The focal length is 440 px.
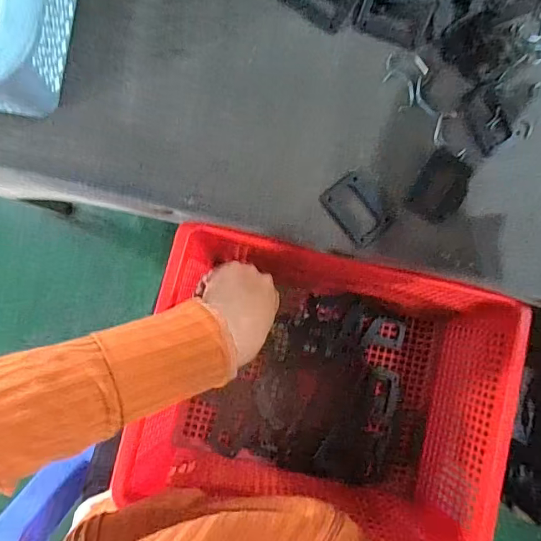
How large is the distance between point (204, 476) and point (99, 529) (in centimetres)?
11.8

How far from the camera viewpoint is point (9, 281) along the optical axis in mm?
951

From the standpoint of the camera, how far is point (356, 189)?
0.33 metres

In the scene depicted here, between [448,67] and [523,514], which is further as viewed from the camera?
[523,514]

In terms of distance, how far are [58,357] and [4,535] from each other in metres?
0.27

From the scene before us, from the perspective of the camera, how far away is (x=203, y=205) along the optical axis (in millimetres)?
336

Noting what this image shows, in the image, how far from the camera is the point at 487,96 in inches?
13.35

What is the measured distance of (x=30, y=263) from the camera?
0.95 m

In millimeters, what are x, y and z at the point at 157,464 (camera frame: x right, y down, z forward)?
(-101, 172, 396)

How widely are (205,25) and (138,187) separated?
133mm

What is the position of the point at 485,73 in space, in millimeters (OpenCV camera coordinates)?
(166, -152, 339)

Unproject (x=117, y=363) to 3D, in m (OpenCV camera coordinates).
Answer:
(-0.093, 0.057, 0.272)

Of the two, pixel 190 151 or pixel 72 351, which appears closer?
pixel 72 351

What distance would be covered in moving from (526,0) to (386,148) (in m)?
0.16

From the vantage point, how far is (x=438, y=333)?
0.46 m

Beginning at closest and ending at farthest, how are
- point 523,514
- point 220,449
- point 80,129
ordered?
point 80,129
point 220,449
point 523,514

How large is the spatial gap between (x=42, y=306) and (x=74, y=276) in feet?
0.29

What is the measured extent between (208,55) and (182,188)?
0.335 ft

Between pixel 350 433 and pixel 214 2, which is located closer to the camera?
pixel 214 2

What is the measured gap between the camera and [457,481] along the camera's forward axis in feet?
1.29

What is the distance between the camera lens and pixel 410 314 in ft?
1.52

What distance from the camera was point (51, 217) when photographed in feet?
3.12

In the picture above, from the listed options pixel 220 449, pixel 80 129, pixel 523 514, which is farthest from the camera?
pixel 523 514
